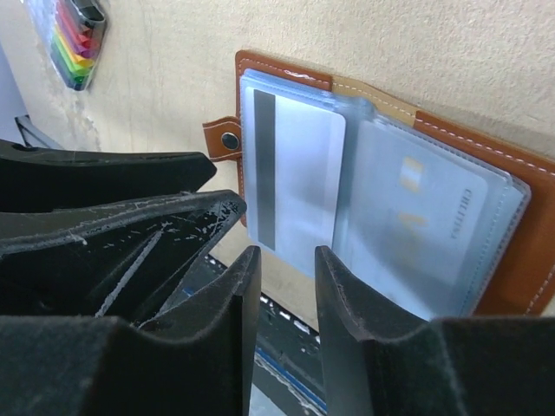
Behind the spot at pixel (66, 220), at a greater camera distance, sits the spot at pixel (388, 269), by 27 mm.
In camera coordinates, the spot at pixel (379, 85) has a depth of 139 mm.
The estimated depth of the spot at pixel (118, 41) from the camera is 269 mm.
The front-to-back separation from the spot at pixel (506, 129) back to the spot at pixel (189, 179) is 75 mm.
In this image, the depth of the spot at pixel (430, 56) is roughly 122 mm.
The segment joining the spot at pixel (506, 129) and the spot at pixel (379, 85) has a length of 47 mm.
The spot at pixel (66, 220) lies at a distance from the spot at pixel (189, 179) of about 70 mm.
